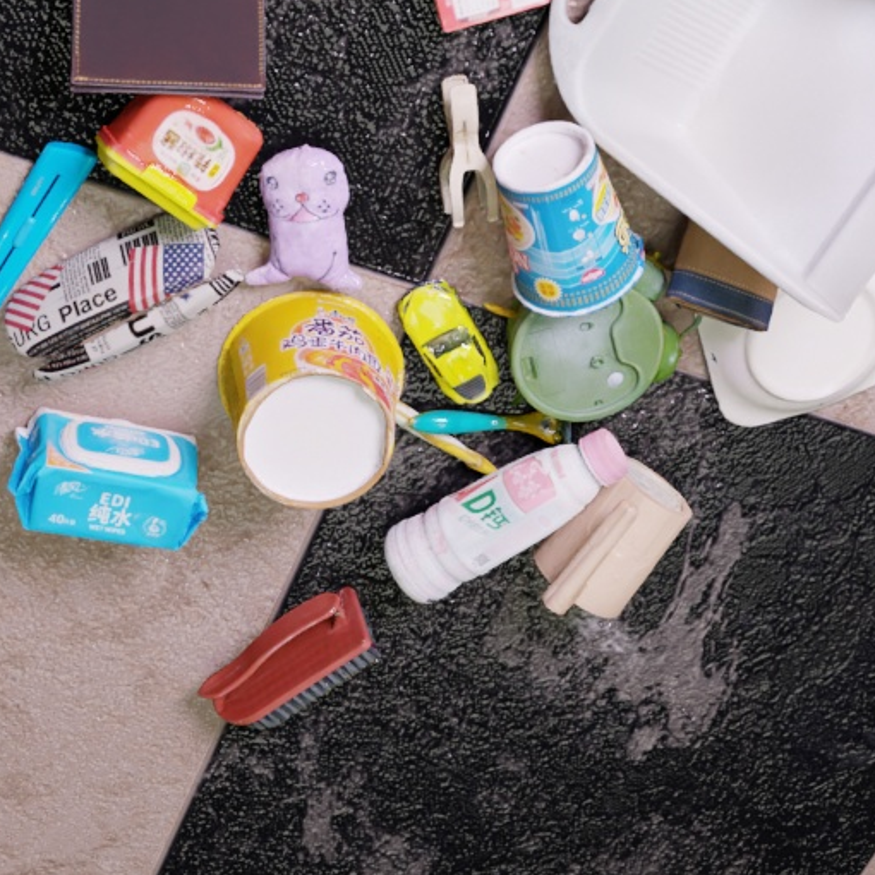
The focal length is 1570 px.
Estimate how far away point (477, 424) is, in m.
1.20
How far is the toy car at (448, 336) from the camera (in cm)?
116.9
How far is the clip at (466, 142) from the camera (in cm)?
108.5
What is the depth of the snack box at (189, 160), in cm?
104.0
